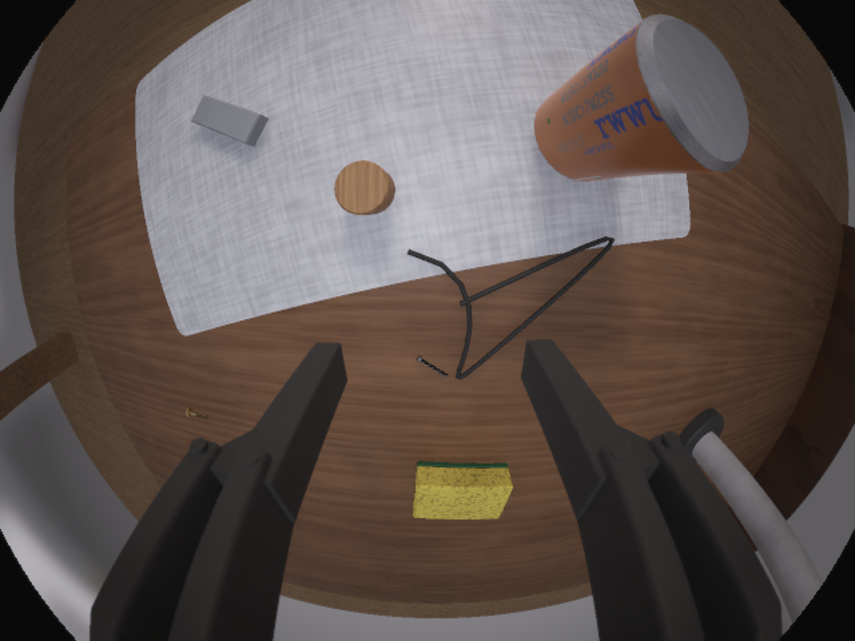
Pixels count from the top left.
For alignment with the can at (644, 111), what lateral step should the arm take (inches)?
Right by 2.8 inches.

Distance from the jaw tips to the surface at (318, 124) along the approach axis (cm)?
Roughly 11.4 centimeters.

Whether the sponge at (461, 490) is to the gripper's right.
Yes.

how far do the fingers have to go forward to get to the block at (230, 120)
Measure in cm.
Roughly 10.2 centimeters.

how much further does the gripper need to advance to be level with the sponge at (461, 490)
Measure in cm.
Roughly 6.4 centimeters.

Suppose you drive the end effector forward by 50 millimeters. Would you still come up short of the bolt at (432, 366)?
Yes.

